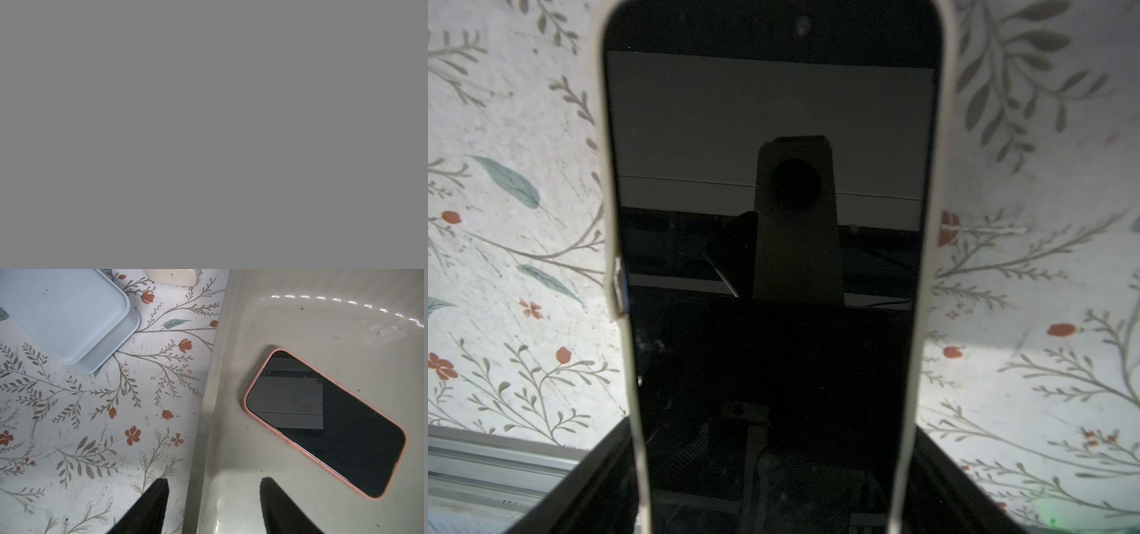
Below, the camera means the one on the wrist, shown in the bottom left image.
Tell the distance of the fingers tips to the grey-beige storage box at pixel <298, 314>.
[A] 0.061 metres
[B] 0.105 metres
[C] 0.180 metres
C
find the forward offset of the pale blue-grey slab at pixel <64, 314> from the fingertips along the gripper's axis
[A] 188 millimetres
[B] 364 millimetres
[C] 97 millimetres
C
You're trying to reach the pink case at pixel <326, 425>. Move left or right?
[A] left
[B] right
B
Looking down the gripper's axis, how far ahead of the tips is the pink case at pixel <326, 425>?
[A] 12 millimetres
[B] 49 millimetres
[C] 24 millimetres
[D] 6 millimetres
B
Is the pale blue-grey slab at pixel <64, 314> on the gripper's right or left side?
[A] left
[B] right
A
